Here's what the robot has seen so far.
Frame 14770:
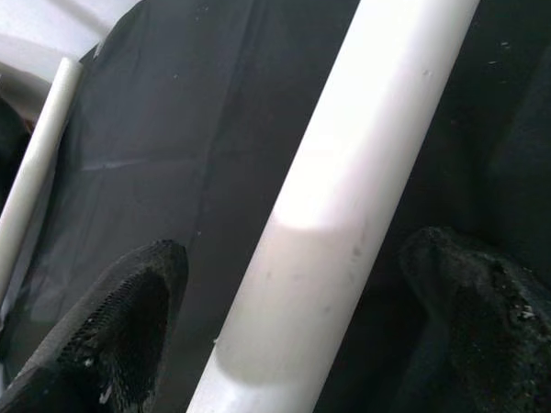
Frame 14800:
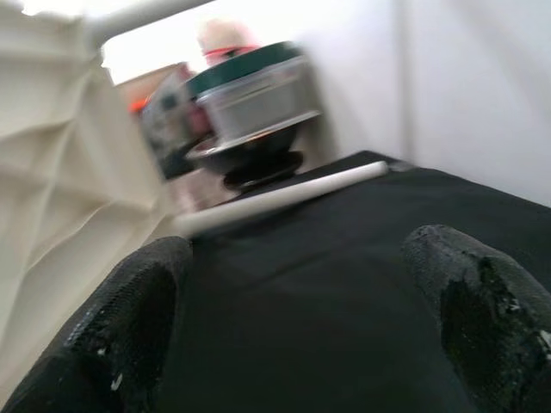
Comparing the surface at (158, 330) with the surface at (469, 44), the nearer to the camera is the surface at (158, 330).
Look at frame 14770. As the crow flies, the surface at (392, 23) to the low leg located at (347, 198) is 4.7cm.
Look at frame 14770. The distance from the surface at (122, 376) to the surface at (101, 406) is 0.6cm.
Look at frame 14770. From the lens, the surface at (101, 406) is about 6.1cm away.
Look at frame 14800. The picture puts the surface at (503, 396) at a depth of 6.5cm.
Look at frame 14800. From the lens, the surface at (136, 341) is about 6.8cm away.
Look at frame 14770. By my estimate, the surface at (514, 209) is 9.4cm from the camera.
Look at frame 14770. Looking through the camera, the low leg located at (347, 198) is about 8.7cm away.
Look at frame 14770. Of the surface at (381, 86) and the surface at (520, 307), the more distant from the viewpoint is the surface at (381, 86).
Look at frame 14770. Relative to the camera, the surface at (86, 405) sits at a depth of 5.9cm.
